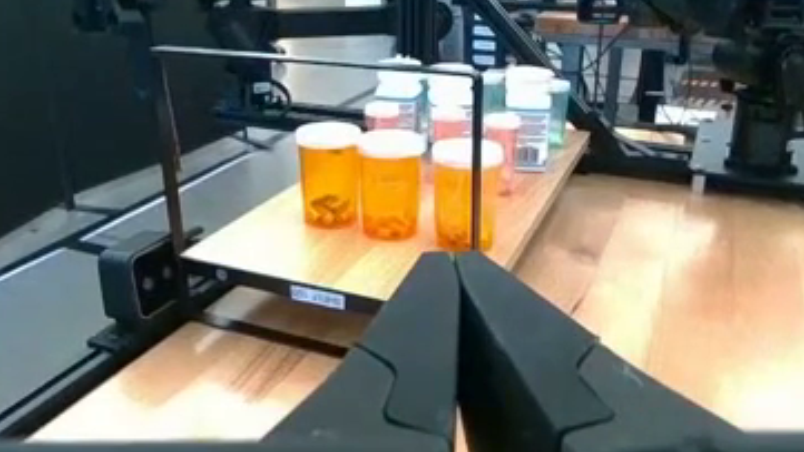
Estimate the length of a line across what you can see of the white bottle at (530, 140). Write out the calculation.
Actual size ≈ 7.2 cm
Edges: (530, 85), (530, 170)
Size in the image = 170 - 85 = 85 px
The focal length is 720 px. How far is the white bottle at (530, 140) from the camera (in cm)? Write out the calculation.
Depth = focal length · actual size / size in the image = 720 · 7.2 / 85 = 61.0 cm
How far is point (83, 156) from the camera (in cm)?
283.2
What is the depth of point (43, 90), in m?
2.59
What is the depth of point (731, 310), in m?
0.49
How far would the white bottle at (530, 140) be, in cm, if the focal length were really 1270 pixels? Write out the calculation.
Depth = focal length · actual size / size in the image = 1270 · 7.2 / 85 = 107.6 cm
